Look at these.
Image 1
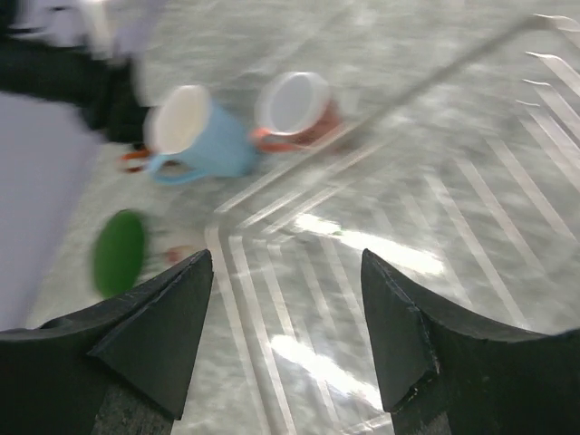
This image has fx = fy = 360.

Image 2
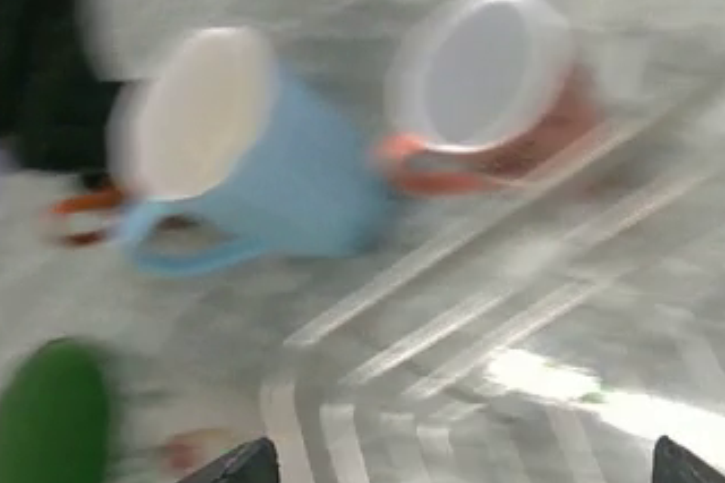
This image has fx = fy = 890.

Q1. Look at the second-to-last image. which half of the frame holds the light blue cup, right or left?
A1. left

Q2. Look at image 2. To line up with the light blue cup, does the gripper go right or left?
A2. left

